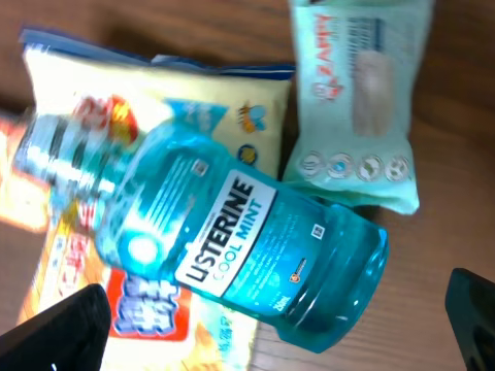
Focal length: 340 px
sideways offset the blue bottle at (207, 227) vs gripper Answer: left by 2.5 cm
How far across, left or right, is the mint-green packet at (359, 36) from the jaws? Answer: right by 4.4 cm
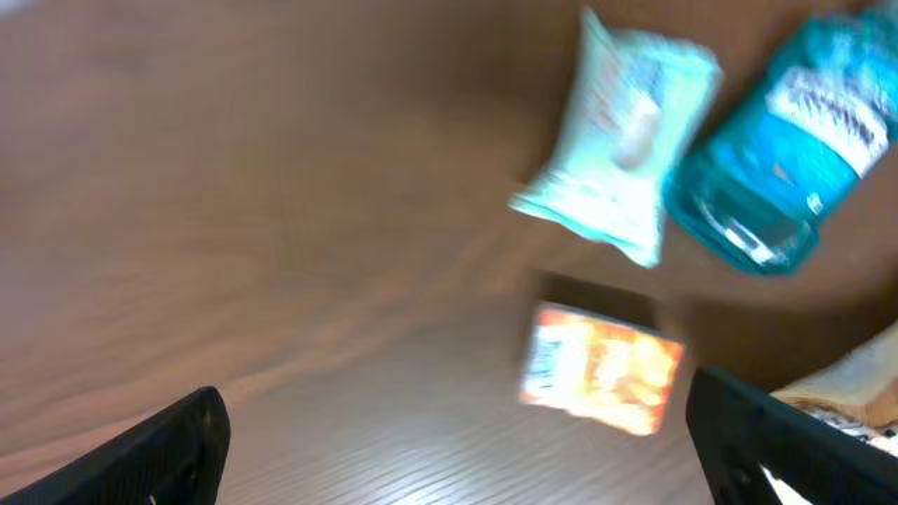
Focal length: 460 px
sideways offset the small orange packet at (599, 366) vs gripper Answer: right by 8.5 cm
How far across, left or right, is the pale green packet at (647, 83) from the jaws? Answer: right by 11.2 cm
